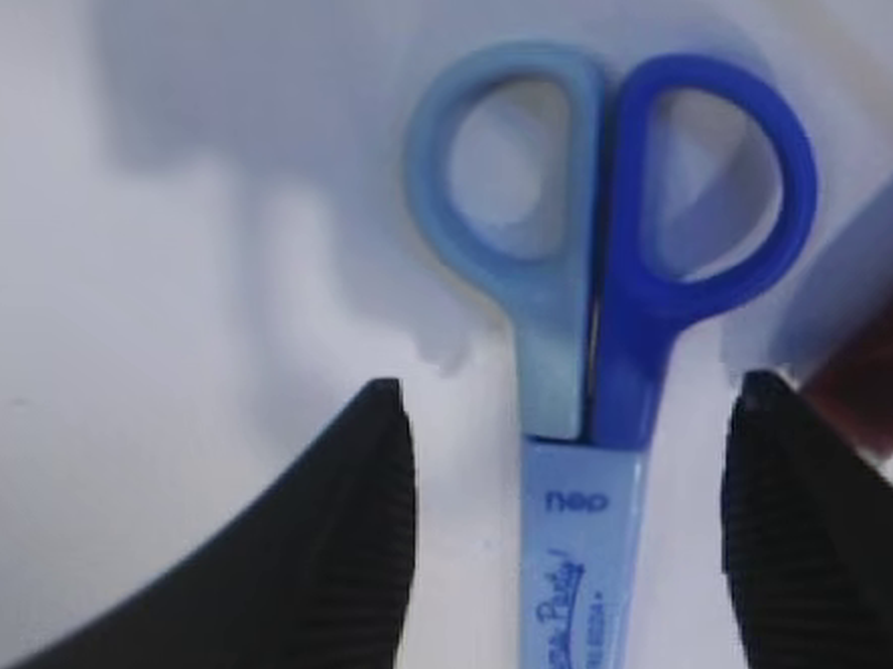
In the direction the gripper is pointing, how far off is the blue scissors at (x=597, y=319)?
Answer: 1.5 cm
